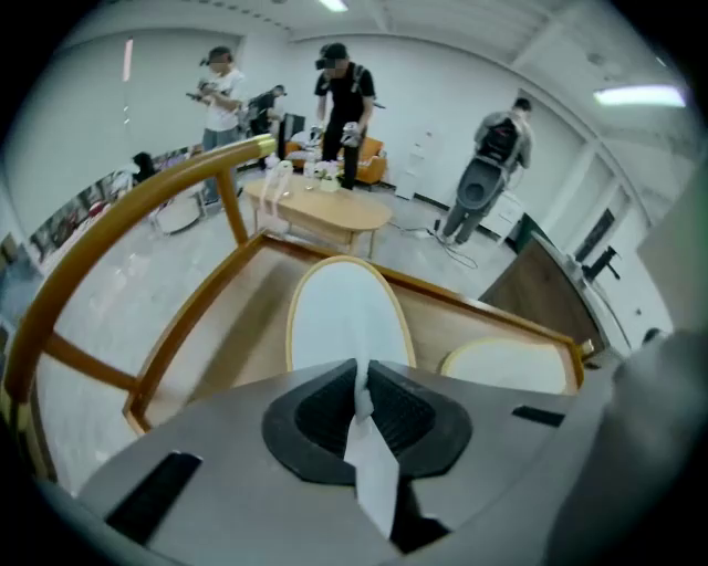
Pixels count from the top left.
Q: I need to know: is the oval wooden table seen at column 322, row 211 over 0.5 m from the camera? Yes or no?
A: Yes
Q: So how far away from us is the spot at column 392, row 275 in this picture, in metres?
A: It's 0.21 m away.
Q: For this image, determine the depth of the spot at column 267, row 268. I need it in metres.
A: The depth is 0.21 m.
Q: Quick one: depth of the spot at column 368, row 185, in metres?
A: 2.48 m.
